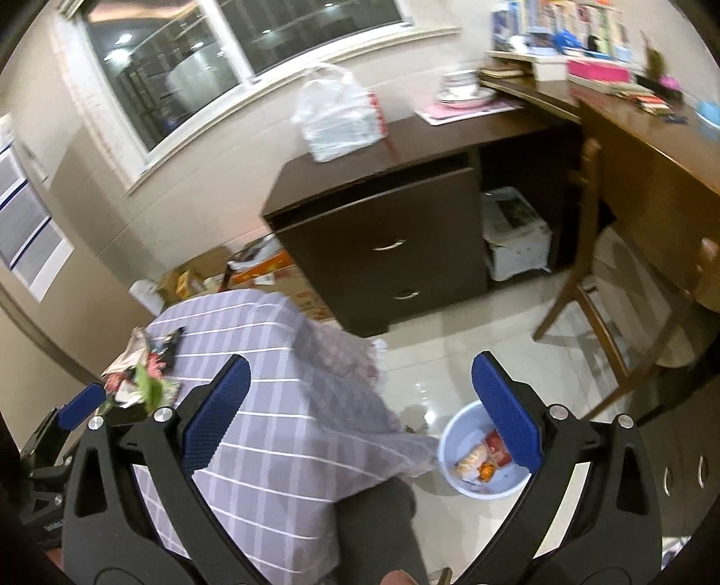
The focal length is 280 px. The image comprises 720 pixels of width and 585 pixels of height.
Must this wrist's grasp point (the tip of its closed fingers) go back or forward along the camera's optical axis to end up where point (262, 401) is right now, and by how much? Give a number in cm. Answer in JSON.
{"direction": "forward", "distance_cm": 11.9}

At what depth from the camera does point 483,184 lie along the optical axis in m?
1.06

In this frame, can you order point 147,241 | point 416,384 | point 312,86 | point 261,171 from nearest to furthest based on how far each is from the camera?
point 312,86 < point 416,384 < point 261,171 < point 147,241

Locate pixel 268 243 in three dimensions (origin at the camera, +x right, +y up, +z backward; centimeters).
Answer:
(-37.1, 13.9, -105.5)

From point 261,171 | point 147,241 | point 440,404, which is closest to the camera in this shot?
point 440,404

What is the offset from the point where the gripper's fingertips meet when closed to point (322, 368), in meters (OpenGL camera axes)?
(-0.056, -0.091, -0.248)

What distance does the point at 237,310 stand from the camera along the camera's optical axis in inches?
14.13

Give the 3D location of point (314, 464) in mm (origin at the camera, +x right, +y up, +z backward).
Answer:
(-40, -156, -193)

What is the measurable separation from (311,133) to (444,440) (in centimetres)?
88.9

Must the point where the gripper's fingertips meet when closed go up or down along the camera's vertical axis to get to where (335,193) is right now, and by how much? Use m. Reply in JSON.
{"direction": "up", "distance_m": 0.258}

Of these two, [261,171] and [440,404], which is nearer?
[440,404]

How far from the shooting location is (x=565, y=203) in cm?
71.2

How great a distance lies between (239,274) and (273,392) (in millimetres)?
962

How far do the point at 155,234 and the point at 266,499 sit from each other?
1502mm

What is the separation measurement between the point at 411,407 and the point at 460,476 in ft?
1.03

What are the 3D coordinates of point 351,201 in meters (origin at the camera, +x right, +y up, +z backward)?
(-0.026, 0.194, -0.687)

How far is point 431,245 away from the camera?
794 mm

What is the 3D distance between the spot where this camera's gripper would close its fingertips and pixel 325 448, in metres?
0.14

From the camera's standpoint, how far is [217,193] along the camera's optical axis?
1.07 metres

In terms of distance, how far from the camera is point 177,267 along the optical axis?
4.423 ft

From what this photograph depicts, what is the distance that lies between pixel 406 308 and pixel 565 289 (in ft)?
1.87

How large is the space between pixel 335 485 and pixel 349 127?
0.83 meters

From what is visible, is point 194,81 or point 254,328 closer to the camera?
point 254,328

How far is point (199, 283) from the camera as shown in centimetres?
134.2

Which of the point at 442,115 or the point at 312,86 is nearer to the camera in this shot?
the point at 312,86

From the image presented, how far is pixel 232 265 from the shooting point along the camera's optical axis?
3.629 feet

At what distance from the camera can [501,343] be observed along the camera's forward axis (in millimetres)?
876
